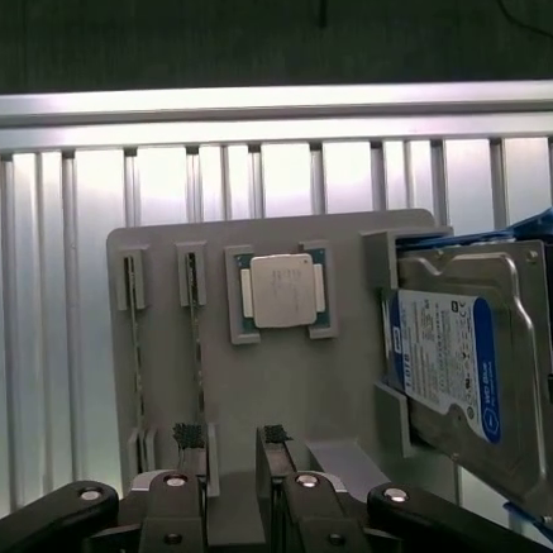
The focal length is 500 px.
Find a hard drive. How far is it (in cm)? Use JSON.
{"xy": [508, 394], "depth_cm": 18.7}
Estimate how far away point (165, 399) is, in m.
0.305
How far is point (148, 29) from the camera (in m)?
1.202
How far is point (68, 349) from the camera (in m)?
0.316
